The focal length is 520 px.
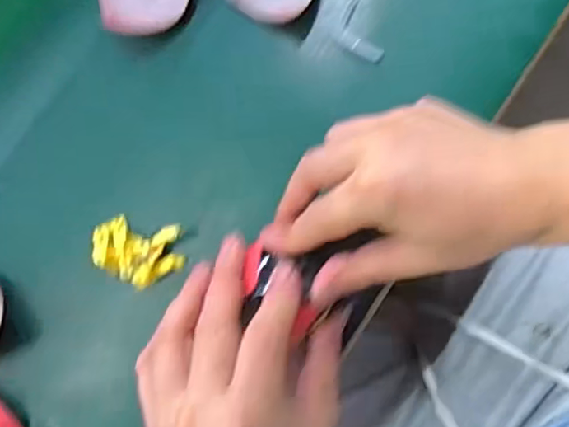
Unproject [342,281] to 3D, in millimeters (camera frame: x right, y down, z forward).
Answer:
(33, 36, 284)

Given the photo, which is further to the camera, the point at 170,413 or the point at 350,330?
the point at 350,330

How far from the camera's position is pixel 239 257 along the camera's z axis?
31.1 cm

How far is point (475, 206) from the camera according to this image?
23.5 centimetres

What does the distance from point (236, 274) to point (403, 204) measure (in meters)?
0.111

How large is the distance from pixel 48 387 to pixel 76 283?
6.6 cm

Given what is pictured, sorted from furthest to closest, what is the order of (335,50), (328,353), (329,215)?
(335,50), (328,353), (329,215)

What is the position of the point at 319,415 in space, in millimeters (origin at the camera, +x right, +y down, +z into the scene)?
(21, 108, 292)

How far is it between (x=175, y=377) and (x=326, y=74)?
20.4 cm

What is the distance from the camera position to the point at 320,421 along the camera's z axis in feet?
0.957

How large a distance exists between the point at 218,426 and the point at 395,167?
14.8 centimetres

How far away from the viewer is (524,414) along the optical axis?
402 mm

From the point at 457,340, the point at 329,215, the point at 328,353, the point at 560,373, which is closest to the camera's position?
the point at 329,215

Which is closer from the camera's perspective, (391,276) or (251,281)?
(391,276)

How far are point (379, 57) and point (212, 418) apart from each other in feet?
0.746

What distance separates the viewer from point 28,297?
1.246 feet

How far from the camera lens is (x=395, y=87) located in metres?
0.332

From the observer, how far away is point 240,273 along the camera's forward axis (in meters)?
0.309

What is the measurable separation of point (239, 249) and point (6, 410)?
17.7 cm

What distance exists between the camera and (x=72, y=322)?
39.2 centimetres

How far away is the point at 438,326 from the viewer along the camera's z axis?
474mm

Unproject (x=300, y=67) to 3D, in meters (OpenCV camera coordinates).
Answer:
(0.013, -0.100, 0.358)

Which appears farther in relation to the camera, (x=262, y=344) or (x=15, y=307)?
(x=15, y=307)
